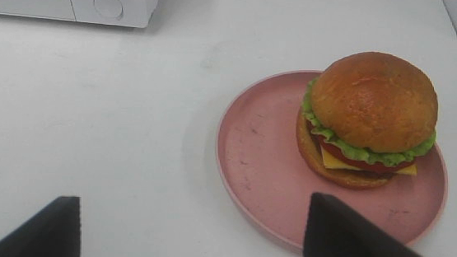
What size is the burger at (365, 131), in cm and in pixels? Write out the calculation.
Real span ≈ 12.1 cm
Endpoints: (361, 188), (372, 52)
Apparent span = √((372 − 361)² + (188 − 52)²) = 136 px
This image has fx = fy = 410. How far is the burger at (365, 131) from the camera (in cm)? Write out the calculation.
Distance = focal length × real span / apparent span = 410 × 12.1 / 136 = 36.5 cm
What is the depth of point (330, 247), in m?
0.103
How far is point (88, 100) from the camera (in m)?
0.466
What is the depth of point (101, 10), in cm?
50.1
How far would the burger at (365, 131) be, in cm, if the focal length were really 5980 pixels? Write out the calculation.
Distance = focal length × real span / apparent span = 5980 × 12.1 / 136 = 532.0 cm
